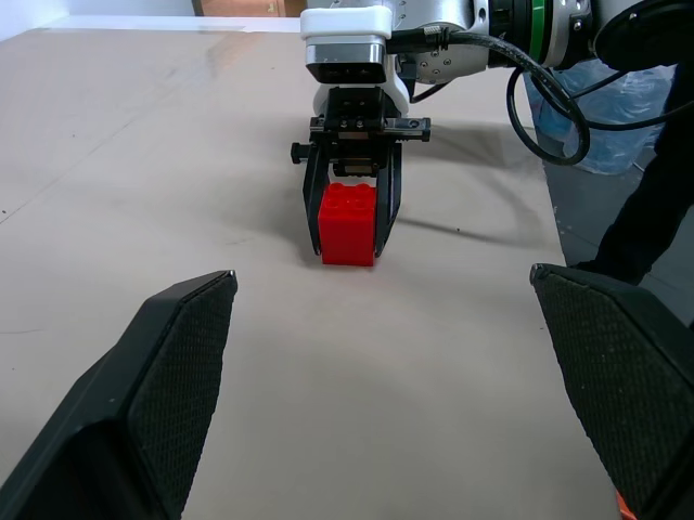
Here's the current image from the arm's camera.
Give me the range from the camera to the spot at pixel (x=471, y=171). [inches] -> 13.6
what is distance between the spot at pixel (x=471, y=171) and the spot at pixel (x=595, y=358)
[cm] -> 28.9
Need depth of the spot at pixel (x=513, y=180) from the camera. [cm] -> 33.4
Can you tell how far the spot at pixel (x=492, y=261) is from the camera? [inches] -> 10.5
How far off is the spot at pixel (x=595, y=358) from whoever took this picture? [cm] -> 7.7
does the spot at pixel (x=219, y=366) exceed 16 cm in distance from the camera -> No
